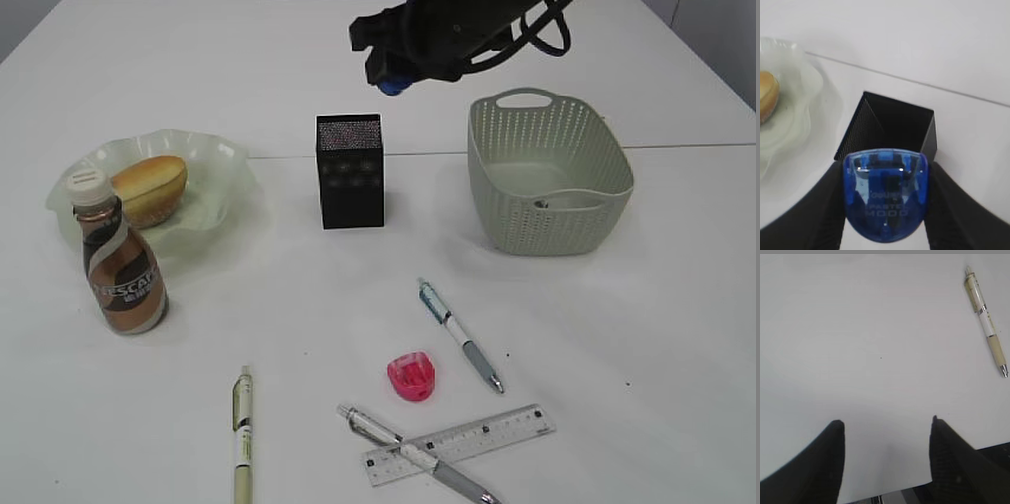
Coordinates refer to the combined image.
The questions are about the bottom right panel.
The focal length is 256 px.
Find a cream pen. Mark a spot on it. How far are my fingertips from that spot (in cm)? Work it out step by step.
Where the fingertips would meet: pixel (887, 437), depth ≈ 12.0 cm
Cream pen: pixel (985, 319), depth ≈ 32.1 cm
Forward = object depth - fingertip depth = 32.1 - 12.0 = 20.1 cm
Right of the fingertips ≈ 12.5 cm
Down from the fingertips ≈ -9.5 cm
Distance = √(forward² + right² + down²) = √(20.1² + 12.5² + (-9.5)²) = 25.5 cm
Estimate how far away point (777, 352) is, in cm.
30.1
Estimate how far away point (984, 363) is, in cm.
32.5
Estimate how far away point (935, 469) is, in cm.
11.0
